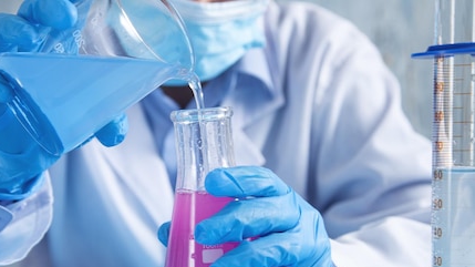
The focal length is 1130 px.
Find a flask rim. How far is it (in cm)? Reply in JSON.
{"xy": [200, 114], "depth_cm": 66.3}
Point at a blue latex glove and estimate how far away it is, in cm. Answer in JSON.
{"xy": [271, 250], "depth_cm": 66.7}
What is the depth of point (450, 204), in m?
0.650
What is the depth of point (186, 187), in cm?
68.2
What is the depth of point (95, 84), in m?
0.634
